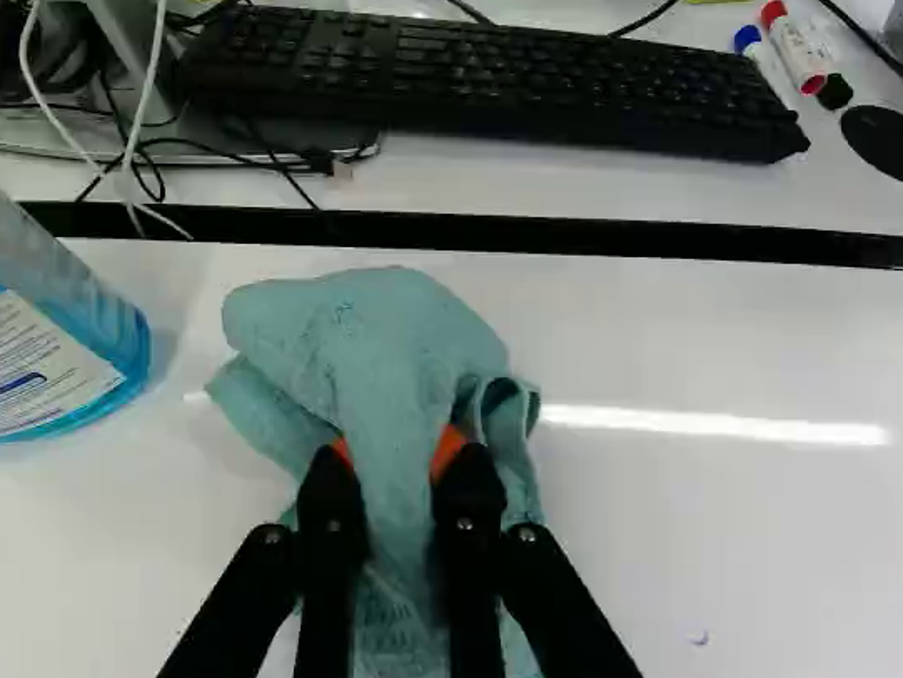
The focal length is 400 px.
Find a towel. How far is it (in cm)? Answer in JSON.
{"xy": [374, 358], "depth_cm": 12.5}
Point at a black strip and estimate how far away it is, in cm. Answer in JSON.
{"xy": [211, 224], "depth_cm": 27.8}
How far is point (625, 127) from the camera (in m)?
0.273
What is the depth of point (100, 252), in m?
0.265
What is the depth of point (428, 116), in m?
0.278
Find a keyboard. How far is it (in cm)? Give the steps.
Position in the image: (378, 70)
Edges: (186, 52), (786, 109)
Size in pixels = sqrt((786 - 186)^2 + (109 - 52)^2) = 603 px
Actual size: about 43.5 cm
Distance from the camera = focal length * actual size / size in pixels = 400 * 43.5 / 603 = 28.9 cm
